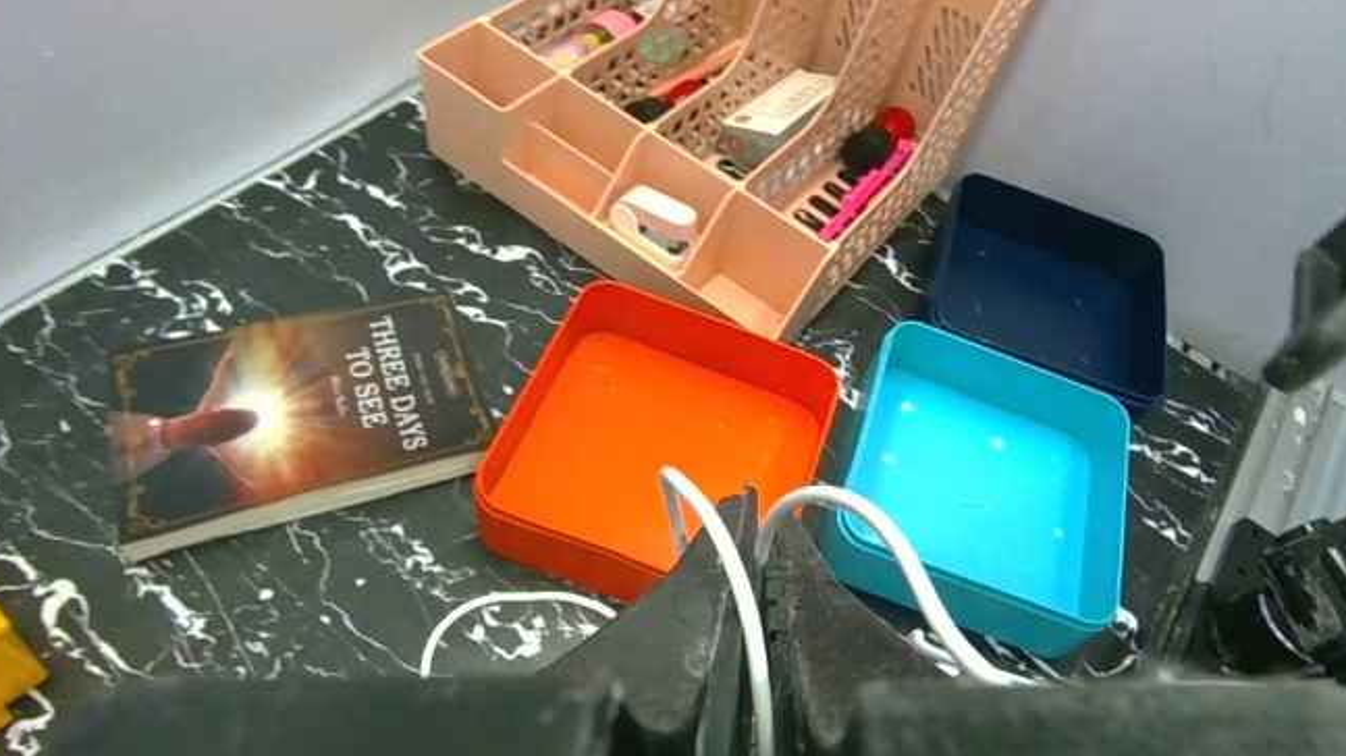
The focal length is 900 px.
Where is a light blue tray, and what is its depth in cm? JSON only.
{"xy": [989, 455], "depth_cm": 66.1}
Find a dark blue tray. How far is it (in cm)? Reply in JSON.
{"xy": [1045, 291], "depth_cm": 76.9}
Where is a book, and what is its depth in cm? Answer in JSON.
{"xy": [291, 416], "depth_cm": 54.6}
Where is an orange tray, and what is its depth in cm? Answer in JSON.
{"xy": [659, 389], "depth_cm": 62.7}
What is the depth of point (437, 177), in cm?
69.2
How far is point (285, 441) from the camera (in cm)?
53.6
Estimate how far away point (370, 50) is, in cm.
70.7
